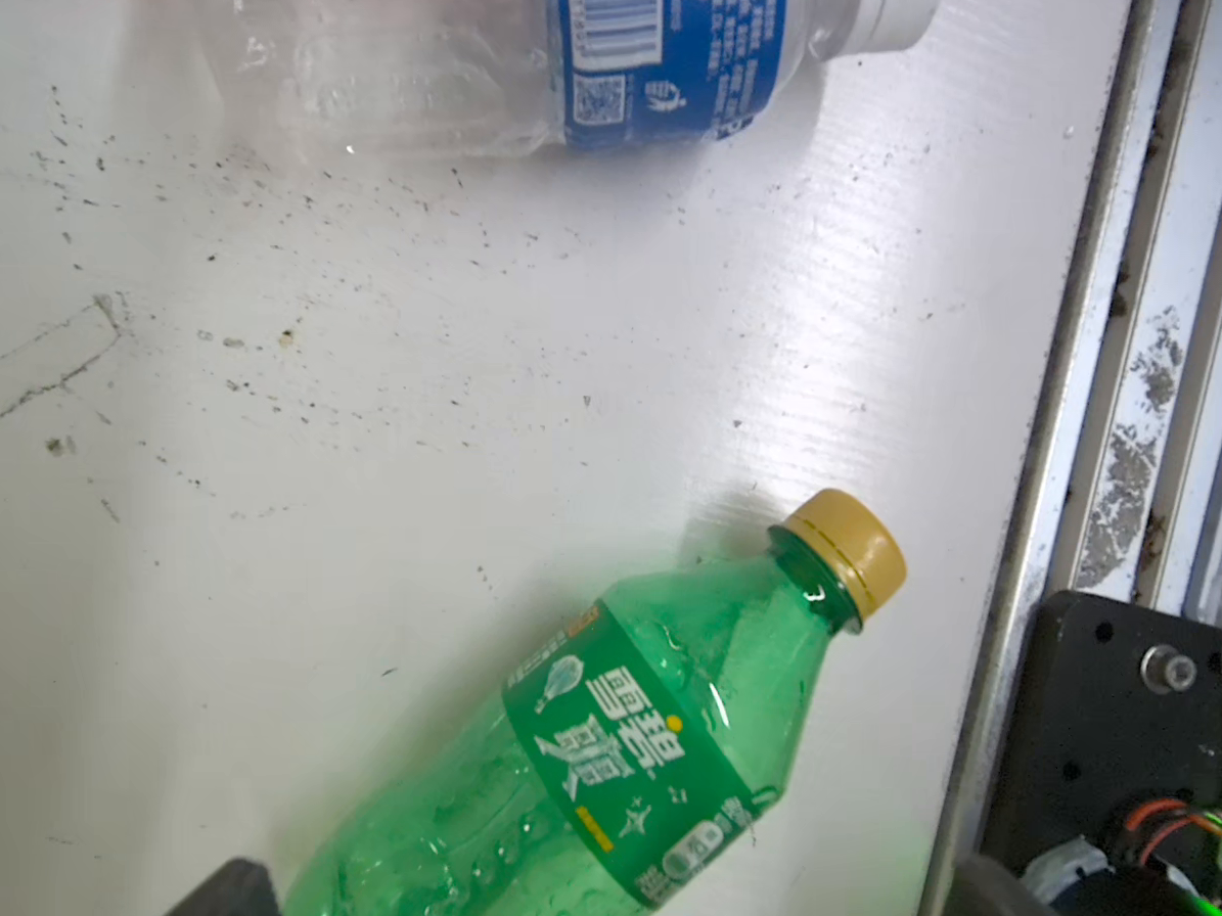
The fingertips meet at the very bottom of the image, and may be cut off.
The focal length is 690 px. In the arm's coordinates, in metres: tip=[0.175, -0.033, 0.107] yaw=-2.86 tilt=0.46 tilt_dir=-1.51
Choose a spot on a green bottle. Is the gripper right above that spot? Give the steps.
Green bottle: at (621, 763)
Going straight down, the gripper lands at: (594, 785)
Error right in the image ≈ 0.005 m
Error up in the image ≈ 0.004 m
Image right, in the arm's axes = (cos(yaw), sin(yaw)) = (cos(-2.86), sin(-2.86)) = (-0.961, -0.278)
Image up, in the arm's axes = (-sin(yaw), cos(yaw)) = (0.278, -0.961)
Move = error right * image right + error up * image up = 0.005 * (-0.961, -0.278) + 0.004 * (0.278, -0.961) = (-0.004, -0.005) m
New position = tip + move = (0.175, -0.033) + (-0.004, -0.005) = (0.171, -0.038) m
Length of the move = sqrt((-0.004)^2 + (-0.005)^2) = 0.006 m
Lined up (within 0.02 m)? 0.006 < 0.02, so yes
